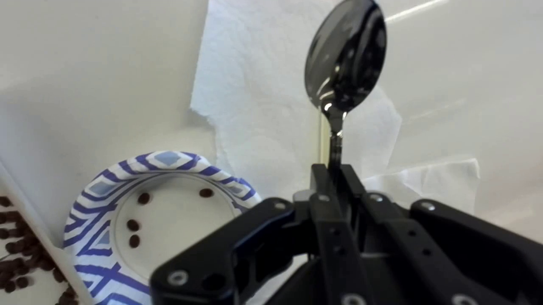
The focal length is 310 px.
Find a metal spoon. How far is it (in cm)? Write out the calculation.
Position in the image: (345, 56)
Opposite edges: (305, 69), (367, 95)
Apparent size = sqrt((367 - 305)**2 + (95 - 69)**2) = 67 px
True size ~ 3.4 cm
Depth = focal length * true size / apparent size = 310 * 3.4 / 67 = 15.7 cm
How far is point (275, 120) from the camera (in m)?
0.254
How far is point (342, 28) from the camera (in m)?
0.142
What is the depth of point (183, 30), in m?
0.228
